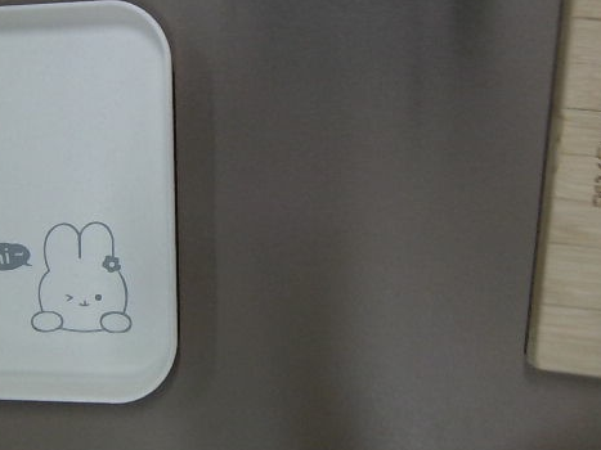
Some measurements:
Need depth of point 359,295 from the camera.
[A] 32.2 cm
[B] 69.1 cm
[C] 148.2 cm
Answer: [A]
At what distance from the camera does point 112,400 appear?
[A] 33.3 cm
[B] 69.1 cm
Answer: [A]
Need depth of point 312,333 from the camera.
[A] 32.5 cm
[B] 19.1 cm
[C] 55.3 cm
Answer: [A]
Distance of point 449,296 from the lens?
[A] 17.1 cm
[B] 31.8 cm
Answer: [B]
